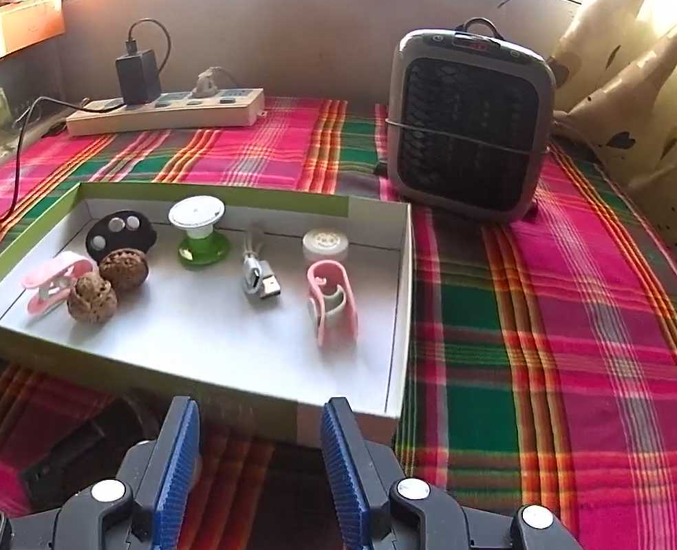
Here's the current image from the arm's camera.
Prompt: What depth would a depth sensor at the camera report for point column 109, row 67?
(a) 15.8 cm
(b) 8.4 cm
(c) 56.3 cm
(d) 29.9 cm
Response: c

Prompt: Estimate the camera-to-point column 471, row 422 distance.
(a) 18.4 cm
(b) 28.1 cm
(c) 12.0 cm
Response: a

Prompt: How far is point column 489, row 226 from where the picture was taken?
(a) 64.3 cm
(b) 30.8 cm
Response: b

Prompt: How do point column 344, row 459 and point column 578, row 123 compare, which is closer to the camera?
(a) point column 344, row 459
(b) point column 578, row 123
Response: a

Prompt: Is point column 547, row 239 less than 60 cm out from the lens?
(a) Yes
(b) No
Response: a

